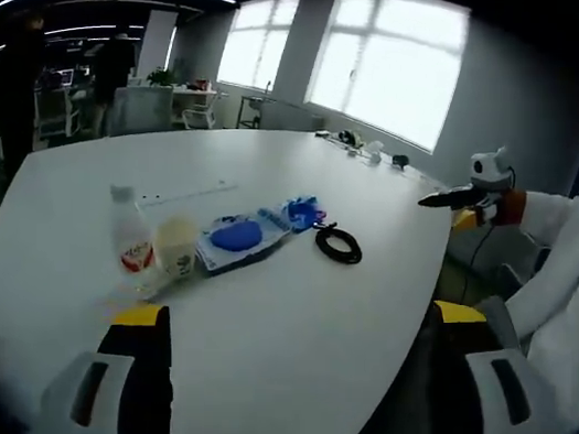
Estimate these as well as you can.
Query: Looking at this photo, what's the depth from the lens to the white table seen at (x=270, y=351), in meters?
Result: 0.273 meters
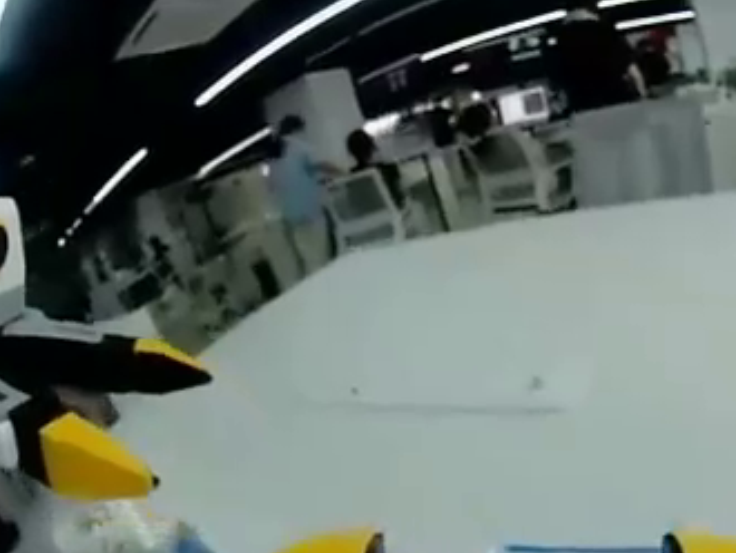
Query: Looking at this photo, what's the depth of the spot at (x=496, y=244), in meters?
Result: 0.818 meters
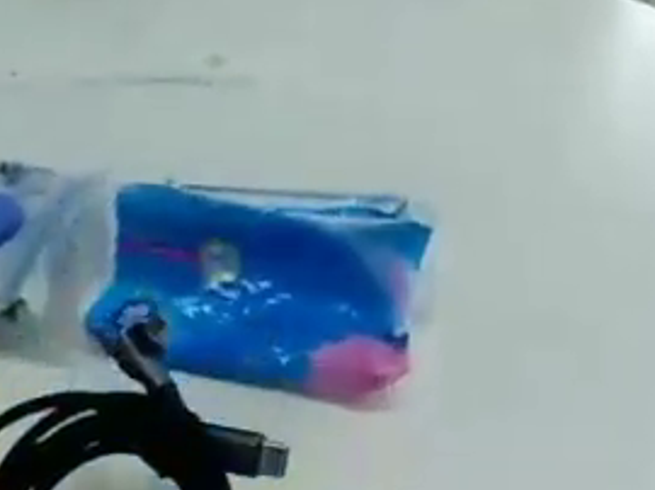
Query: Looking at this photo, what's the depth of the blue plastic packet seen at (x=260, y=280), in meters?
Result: 0.211 meters
